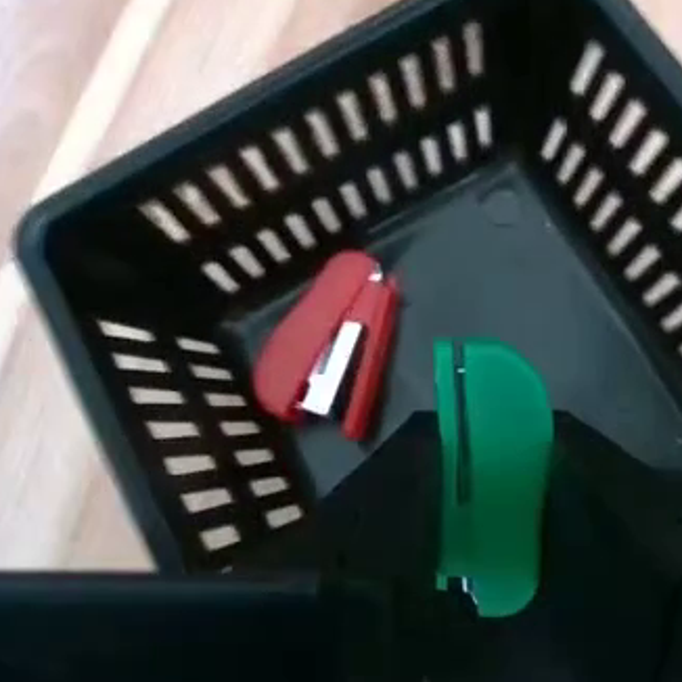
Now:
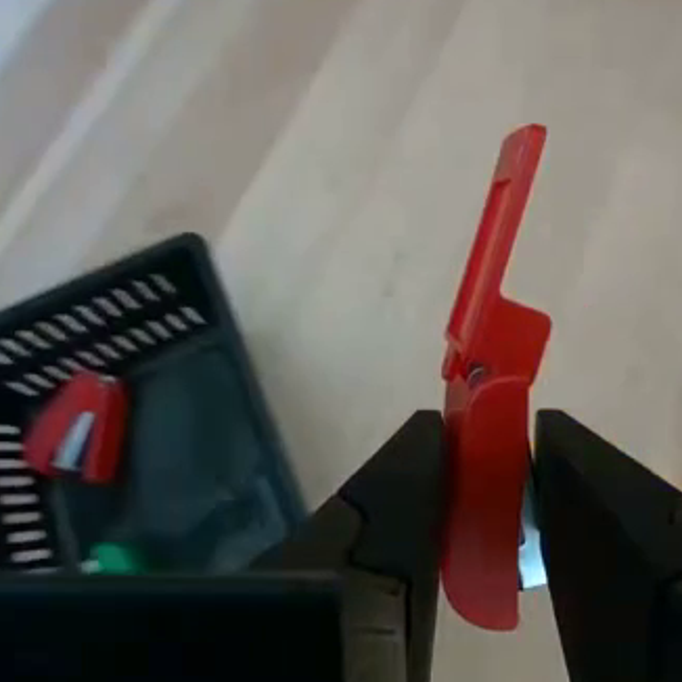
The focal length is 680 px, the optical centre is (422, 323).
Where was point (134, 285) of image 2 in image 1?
[435, 50]
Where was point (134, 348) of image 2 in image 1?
[388, 196]
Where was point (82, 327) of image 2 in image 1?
[336, 144]
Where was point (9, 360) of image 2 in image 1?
[215, 216]
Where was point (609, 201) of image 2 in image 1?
out of view
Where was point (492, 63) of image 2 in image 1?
out of view
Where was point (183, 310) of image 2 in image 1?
[475, 115]
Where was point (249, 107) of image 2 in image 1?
out of view
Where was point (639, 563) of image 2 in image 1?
on the gripper
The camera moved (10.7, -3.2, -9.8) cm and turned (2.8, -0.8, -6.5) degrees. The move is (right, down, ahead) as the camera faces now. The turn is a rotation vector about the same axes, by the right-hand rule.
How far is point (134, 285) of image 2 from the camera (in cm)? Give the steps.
Match in image 1: (435, 50)
Lens distortion: small
Without the rotation = (435, 50) rotated by (-2.8, 0.8, 6.5) degrees = (473, 91)
Parallax in x = 473 - 134 = 339 px
Pixels from centre = 473 - 422 = 51 px
Depth = (focal length * move right - pixels from centre * move ahead) / parallax = (680 * 10.7 - 51 * (-9.8)) / 339 = (7276 - (-499.8)) / 339 = 7775.8 / 339 = 22.9 cm
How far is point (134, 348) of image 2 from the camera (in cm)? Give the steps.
Match in image 1: (388, 196)
Lens distortion: small
Without the rotation = (388, 196) rotated by (-2.8, 0.8, 6.5) degrees = (410, 228)
Parallax in x = 410 - 134 = 276 px
Pixels from centre = 410 - 422 = -12 px
Depth = (focal length * move right - pixels from centre * move ahead) / parallax = (680 * 10.7 - (-12) * (-9.8)) / 276 = (7276 - 117.6) / 276 = 7158.4 / 276 = 25.9 cm
